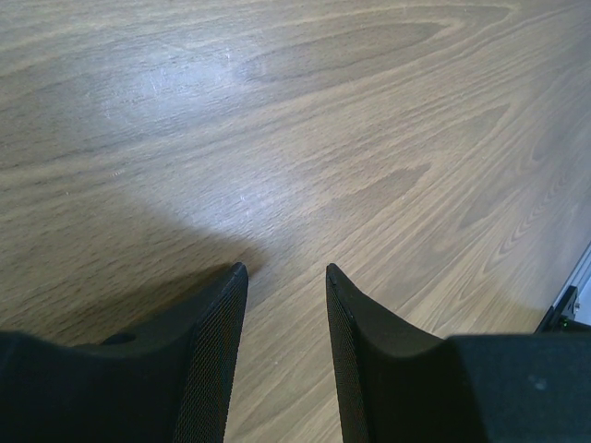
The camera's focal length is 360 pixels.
Estimate the distance from the camera to the point at (x=503, y=293).
Options: 14.9 inches | 29.3 inches
14.9 inches
What's the range from the camera to the point at (x=131, y=151)?
Options: 4.6 inches | 7.4 inches
4.6 inches
Can you tell how far the point at (x=143, y=112) is from the camera?
Options: 4.6 inches | 19.5 inches | 7.5 inches | 12.1 inches
4.6 inches
Tell me the distance from the camera to the point at (x=244, y=101).
Options: 5.5 inches | 1.3 inches | 2.7 inches | 11.3 inches
5.5 inches
How far into the scene is the point at (x=256, y=98), counting from the camera?
Options: 9.7 inches | 28.1 inches | 16.5 inches | 5.7 inches
5.7 inches
Say how far the point at (x=503, y=293) is from the point at (x=143, y=112).
Options: 15.3 inches | 8.5 inches
15.3 inches
Tell me the distance between the point at (x=208, y=169) and the point at (x=256, y=98).
Options: 2.9 inches | 1.4 inches
1.4 inches
